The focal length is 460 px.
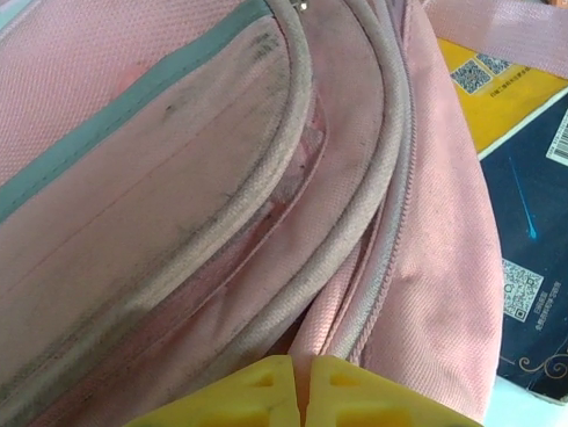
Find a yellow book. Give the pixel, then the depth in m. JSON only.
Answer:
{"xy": [474, 74], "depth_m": 0.202}

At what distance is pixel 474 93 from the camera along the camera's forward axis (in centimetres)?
20.0

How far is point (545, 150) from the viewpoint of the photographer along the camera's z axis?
7.91 inches

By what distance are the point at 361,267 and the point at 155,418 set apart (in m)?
0.05

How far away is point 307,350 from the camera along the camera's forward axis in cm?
9.4

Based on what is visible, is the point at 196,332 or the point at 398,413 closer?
the point at 398,413

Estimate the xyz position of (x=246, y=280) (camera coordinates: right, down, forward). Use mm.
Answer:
(-8, 14, 98)

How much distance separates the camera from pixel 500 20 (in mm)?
195

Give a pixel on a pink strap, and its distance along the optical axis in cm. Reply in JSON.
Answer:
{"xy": [521, 26], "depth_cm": 19.3}

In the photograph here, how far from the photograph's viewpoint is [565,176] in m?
0.20

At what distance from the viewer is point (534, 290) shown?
0.19m

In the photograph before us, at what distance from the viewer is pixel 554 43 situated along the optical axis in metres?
0.19

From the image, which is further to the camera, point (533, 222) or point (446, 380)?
point (533, 222)

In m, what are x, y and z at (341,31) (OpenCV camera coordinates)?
(0.015, -0.047, 0.118)

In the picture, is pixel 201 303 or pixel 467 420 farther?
pixel 201 303

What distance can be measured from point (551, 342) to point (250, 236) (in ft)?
0.48

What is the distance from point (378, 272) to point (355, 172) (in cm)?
2.3

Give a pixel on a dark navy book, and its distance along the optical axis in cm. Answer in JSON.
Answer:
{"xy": [567, 248], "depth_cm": 18.9}

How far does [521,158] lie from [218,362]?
16.8cm

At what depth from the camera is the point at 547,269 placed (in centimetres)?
18.9
